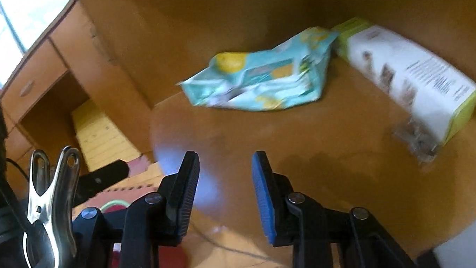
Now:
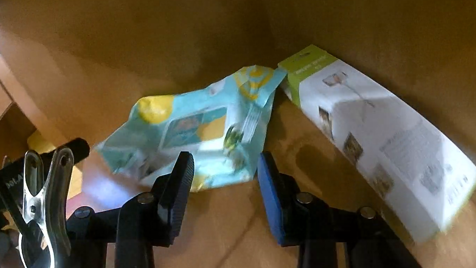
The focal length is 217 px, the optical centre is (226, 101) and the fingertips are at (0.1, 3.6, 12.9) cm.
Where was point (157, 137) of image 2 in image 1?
[236, 79]
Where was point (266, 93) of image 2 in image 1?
[325, 45]
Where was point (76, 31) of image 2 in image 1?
out of view
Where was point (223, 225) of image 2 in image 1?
[294, 142]
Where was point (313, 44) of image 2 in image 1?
[357, 16]
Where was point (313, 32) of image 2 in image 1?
[355, 4]
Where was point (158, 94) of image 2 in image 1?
[232, 50]
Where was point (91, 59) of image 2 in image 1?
[176, 17]
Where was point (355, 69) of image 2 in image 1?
[387, 29]
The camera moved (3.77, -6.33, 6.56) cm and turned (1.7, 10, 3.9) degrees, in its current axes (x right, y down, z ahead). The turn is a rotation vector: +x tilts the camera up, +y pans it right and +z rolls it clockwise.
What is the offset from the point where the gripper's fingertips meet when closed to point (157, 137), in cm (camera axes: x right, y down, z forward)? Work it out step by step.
Match in image 1: (236, 79)
Lens distortion: small
Corrected for the turn = (236, 79) rotated by (-1.7, -10, -3.9) degrees = (197, 86)
Disparity in y = 86 − 137 = -51 px
Pixels from centre = 86 − 101 = -15 px
Depth = (focal length × move down − pixels from centre × move ahead) / disparity = (217 × (-6.33) − (-15) × 6.56) / (-51) = (-1373.61 − (-98.4)) / (-51) = -1275.21 / (-51) = 25.0 cm
Right of the camera ≈ -8.3 cm
Down from the camera ≈ 4.3 cm
Offset = (right, down, depth) − fingertips = (-8.3, 4.3, 25.0) − (0.1, 3.6, 12.9) = (-8.4, 0.7, 12.1) cm
Is that point where the fingertips would close? no
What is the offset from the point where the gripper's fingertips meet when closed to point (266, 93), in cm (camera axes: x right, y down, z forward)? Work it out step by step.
Match in image 1: (325, 45)
Lens distortion: too large to triangulate
Depth by eye ≈ 19.6 cm
Right of the camera = (x − centre x) × depth / focal length = (266 − 226) × 19.6 / 217 = 3.6 cm
Down from the camera = (y − centre y) × depth / focal length = (93 − 101) × 19.6 / 217 = -0.7 cm
Offset = (right, down, depth) − fingertips = (3.6, -0.7, 19.6) − (0.1, 3.6, 12.9) = (3.5, -4.3, 6.7) cm
Is that point where the fingertips would close? no
